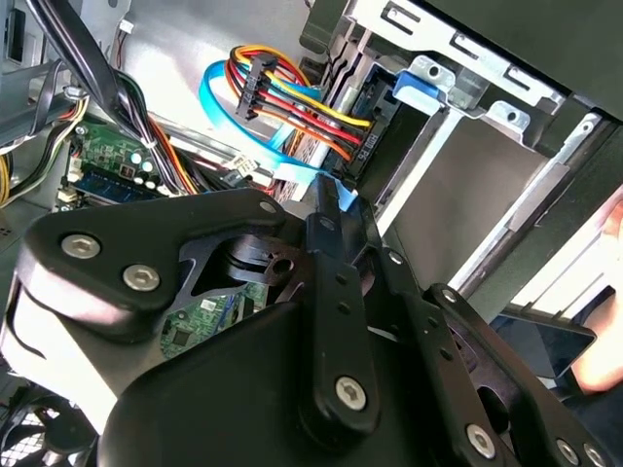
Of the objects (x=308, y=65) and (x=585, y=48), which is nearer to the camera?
(x=585, y=48)

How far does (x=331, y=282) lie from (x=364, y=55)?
11.4cm

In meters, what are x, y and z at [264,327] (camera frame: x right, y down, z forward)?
(-0.009, 0.020, 0.079)

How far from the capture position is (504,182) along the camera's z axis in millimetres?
191

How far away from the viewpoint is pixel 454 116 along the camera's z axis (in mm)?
147

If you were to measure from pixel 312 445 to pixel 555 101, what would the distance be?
0.14 metres

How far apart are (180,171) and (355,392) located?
21.2 centimetres

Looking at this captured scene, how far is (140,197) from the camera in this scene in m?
0.30

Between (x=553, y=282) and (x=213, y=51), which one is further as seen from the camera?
(x=553, y=282)

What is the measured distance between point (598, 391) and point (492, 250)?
0.46 m

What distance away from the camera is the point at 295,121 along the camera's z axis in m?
0.15

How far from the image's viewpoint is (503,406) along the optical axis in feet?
0.31

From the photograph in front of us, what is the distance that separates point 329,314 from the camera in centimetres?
8.0

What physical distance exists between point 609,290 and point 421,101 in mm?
401

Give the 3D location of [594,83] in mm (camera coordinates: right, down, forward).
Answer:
(93, -49, 125)

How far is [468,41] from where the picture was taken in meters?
0.12

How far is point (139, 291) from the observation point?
0.07 meters

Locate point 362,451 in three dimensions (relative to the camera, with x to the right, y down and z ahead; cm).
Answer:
(0.9, 3.7, 6.4)

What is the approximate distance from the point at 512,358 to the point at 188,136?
0.27m

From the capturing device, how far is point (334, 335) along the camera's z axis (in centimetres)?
7.5

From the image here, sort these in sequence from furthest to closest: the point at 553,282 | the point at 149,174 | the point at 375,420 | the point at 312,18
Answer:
the point at 553,282, the point at 149,174, the point at 312,18, the point at 375,420

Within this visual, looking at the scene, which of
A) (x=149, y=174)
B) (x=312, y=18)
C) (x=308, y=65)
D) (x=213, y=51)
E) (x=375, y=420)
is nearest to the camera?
(x=375, y=420)
